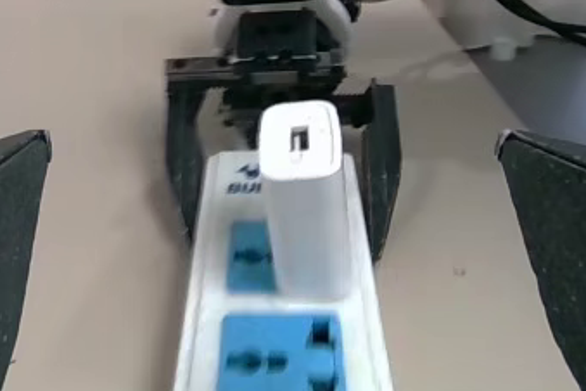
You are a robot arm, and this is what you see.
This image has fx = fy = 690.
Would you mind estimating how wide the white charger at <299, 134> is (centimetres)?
2.2 centimetres
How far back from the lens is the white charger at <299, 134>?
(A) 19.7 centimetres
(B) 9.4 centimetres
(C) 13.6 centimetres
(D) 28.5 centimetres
(A)
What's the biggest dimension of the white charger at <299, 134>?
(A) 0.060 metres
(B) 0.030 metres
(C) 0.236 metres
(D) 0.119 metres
(A)
